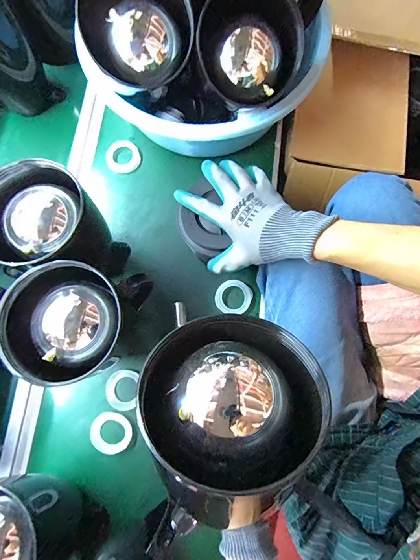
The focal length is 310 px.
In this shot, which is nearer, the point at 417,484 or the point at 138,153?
the point at 417,484

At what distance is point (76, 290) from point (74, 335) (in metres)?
0.051

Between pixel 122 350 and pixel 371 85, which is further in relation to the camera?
pixel 371 85

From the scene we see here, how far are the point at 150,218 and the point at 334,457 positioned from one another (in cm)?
44.9

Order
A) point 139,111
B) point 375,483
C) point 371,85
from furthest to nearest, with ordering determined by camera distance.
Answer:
point 371,85, point 139,111, point 375,483

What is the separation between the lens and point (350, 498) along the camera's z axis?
0.359 m

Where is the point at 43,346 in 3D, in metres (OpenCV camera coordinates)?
(-0.184, 0.073, 0.344)

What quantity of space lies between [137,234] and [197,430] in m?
0.389

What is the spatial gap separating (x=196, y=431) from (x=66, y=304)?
0.235 meters

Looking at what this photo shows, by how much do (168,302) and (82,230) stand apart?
0.602ft

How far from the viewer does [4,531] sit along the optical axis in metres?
0.323

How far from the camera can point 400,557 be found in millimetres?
254

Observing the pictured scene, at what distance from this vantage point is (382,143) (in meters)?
0.545

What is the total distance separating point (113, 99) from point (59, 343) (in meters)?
0.336

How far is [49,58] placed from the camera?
0.587 meters

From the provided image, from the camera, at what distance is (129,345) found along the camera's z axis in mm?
506

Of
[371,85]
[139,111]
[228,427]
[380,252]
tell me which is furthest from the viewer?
[371,85]

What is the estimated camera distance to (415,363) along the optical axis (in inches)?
16.52

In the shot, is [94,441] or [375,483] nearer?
[375,483]

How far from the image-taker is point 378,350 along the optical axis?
46.2 cm

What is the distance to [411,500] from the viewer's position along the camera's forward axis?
13.06 inches

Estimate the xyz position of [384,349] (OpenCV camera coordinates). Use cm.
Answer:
(25.3, 10.1, 45.3)

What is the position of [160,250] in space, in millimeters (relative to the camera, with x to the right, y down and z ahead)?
(-87, -52, 549)
